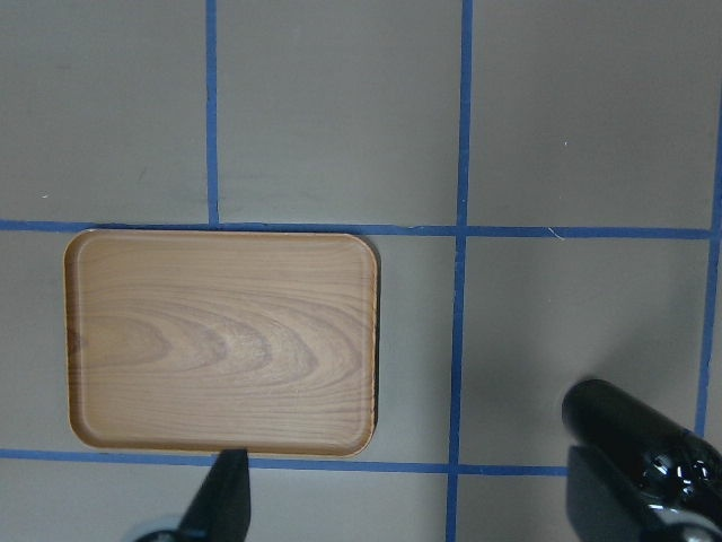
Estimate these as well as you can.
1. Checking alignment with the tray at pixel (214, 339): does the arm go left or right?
Left.
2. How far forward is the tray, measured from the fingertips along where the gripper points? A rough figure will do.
36 centimetres.
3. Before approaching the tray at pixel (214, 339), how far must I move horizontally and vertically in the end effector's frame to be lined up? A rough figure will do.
17 centimetres left, 5 centimetres down.
